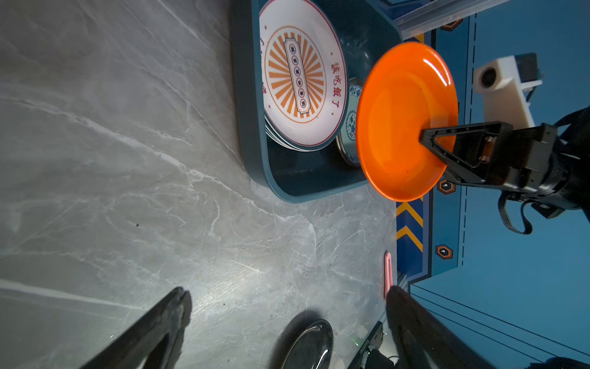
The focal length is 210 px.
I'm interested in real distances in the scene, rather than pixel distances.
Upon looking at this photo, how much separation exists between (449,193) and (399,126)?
0.494 metres

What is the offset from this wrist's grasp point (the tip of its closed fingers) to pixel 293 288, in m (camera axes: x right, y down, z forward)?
(0.010, 0.116, 0.249)

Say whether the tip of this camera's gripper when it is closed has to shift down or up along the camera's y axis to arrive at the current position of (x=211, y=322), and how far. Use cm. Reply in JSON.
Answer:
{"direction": "down", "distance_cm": 10.8}

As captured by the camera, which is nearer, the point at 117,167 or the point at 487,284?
the point at 117,167

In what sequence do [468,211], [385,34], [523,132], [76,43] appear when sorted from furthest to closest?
[468,211]
[385,34]
[523,132]
[76,43]

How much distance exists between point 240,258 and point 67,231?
0.542 feet

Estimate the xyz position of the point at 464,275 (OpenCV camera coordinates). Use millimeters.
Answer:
(524, 261, 611)

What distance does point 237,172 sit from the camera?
258mm

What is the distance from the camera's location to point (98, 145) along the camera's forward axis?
17.1 centimetres

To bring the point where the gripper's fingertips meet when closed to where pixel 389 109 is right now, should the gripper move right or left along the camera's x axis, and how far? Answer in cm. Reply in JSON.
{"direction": "right", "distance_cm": 11.2}

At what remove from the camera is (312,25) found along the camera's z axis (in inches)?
11.07

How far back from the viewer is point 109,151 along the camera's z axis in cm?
17.6

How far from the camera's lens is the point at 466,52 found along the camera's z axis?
0.496m

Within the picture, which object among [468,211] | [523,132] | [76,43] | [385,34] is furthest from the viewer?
[468,211]

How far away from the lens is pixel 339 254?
42.9cm

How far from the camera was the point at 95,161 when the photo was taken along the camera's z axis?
6.70 inches

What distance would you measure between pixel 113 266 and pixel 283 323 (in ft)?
0.838

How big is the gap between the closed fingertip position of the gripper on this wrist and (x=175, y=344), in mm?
46

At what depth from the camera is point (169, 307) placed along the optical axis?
75mm

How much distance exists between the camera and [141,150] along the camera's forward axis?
0.626 feet

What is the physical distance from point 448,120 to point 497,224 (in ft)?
1.591

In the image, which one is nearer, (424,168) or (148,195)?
(148,195)

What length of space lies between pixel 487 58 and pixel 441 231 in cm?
43.2

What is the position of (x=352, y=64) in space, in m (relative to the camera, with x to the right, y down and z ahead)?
(0.125, -0.211, 0.398)

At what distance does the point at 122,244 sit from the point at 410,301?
0.224 metres

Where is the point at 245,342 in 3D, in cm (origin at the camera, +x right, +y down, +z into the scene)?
(-5.8, 20.9, 28.6)
